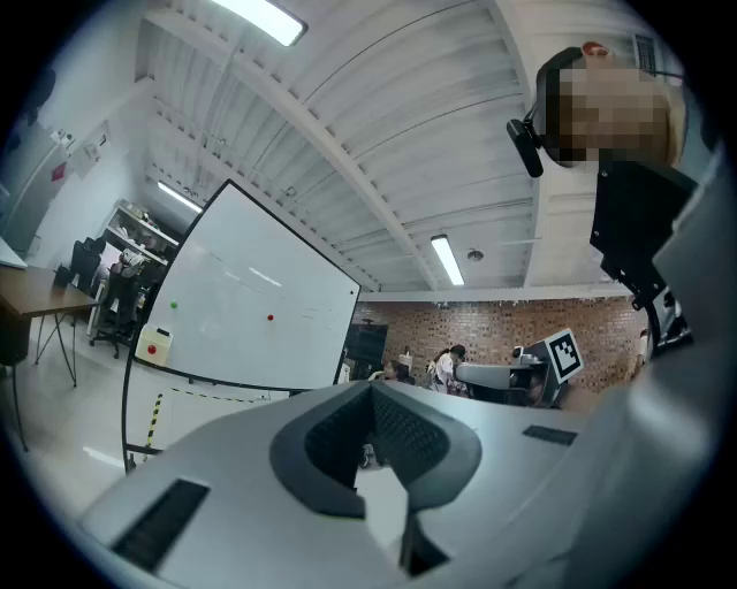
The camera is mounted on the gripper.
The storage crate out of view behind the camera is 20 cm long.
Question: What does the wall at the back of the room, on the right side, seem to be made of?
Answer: It seems to be made of brick.

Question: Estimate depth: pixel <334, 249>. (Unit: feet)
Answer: 13.2

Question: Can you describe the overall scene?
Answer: This is a wide fisheye view of an indoor workspace with a white beamed ceiling and bright strip lights. A large board on a black frame stands to the left near a desk and office chairs, while a person with a blurred face and a head-mounted device is close by at the upper right. Other people are in the background, and grey gripper hardware fills the foreground.

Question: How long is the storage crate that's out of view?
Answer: 20 cm

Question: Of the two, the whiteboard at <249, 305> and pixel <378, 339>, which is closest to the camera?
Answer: whiteboard at <249, 305>

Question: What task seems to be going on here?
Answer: Someone wearing a head-mounted device seems to be using or testing gripper equipment in a workspace, though the exact task isn't clear.

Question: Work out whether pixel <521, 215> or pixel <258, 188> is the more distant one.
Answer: pixel <258, 188>

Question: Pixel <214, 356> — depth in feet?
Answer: 2.3

